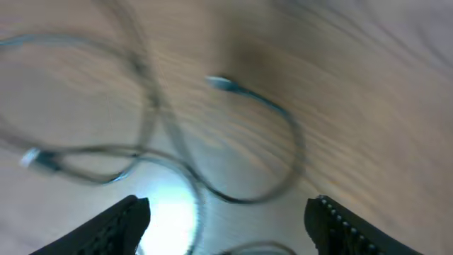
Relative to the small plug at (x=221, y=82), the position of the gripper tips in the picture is lower.
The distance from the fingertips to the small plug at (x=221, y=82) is 20 cm.
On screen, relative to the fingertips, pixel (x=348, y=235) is lower.
